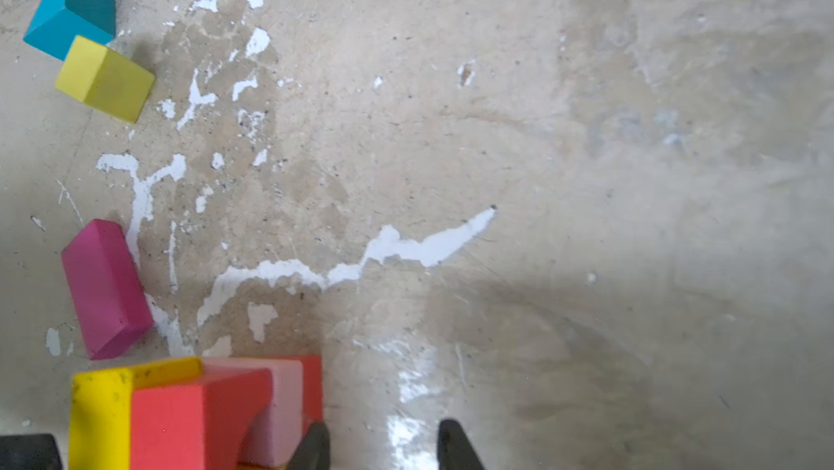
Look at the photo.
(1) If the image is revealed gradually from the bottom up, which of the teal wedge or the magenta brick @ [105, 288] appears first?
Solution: the magenta brick
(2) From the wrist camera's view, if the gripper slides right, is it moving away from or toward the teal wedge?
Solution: away from
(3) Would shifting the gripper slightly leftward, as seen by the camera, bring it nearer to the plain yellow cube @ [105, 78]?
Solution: yes
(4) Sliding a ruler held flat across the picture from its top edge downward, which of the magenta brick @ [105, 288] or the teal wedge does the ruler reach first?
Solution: the teal wedge
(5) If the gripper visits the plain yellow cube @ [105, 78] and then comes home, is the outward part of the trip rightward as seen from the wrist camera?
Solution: no
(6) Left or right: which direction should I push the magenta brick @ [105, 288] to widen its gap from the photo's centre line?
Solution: left
